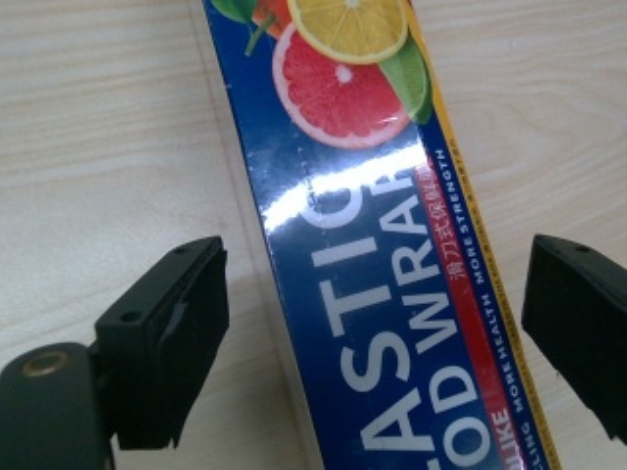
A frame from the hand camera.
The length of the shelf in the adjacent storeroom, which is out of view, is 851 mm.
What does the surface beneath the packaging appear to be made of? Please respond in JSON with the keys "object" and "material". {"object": "surface", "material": "light-coloured wood or wood-effect laminate"}
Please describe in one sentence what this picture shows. A blue box of plastic food wrap decorated with pictures of fruit lies on a pale wood-grain surface between two black gripper fingers.
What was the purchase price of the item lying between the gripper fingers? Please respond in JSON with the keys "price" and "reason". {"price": null, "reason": "The purchase price cannot be determined from the photograph."}
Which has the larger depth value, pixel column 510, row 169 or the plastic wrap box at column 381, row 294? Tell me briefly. Probably pixel column 510, row 169.
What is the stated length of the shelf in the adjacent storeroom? It is 851 mm.
